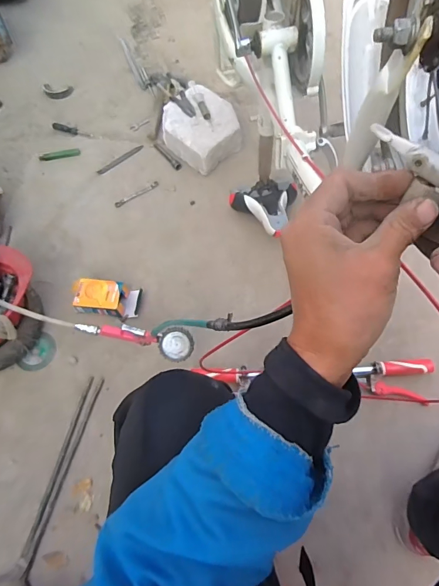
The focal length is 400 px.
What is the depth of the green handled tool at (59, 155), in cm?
123.3
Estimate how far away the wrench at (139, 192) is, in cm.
114.0
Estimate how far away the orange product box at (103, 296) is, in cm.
98.1
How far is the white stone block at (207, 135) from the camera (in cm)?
118.0
